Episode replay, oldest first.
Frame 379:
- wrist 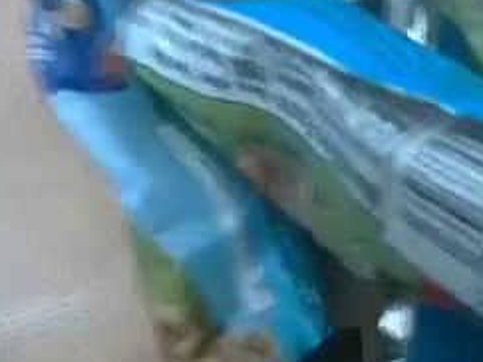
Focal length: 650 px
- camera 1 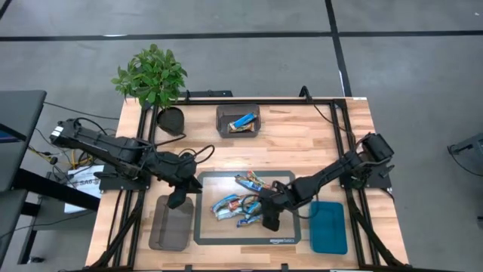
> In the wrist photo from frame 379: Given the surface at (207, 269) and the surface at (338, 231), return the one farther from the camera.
surface at (207, 269)
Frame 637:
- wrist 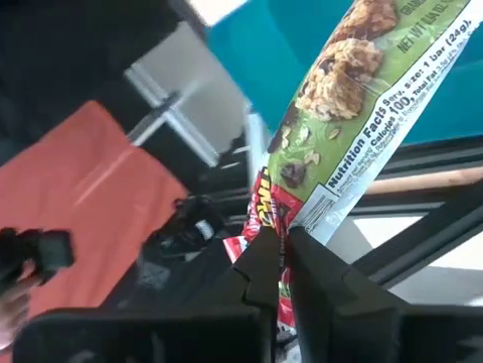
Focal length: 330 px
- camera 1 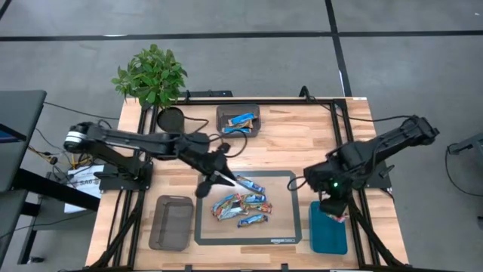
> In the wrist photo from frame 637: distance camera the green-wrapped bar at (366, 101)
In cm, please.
9.3
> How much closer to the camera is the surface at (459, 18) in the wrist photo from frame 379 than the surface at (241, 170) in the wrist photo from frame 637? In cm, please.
40.1
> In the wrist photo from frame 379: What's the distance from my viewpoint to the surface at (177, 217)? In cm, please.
12.3
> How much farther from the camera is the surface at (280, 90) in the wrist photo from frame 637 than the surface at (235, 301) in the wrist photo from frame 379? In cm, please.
15.1
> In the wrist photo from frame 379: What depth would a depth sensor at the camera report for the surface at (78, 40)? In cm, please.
13.4
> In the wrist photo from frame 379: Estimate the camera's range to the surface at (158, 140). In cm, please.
12.8
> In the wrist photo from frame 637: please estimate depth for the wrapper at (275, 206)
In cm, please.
10.2
